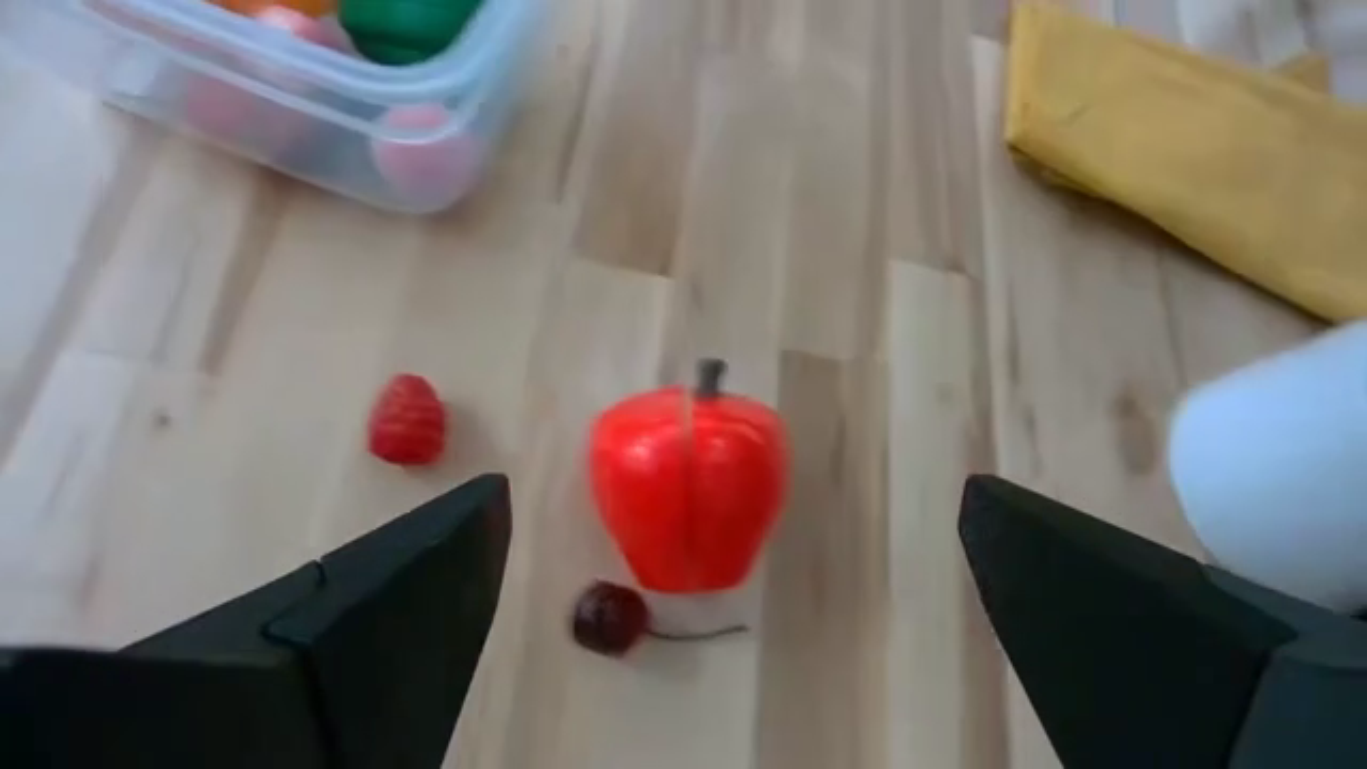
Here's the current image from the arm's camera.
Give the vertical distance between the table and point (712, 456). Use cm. 4.8
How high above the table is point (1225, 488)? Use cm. 1.9
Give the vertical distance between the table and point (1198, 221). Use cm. 1.8
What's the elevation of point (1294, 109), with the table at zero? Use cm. 2.3
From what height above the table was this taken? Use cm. 21.8
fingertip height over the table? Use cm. 11.4
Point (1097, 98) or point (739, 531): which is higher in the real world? point (739, 531)
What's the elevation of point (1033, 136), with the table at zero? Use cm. 1.8
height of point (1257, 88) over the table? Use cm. 2.3
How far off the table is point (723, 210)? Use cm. 0.0
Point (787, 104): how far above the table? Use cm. 0.0
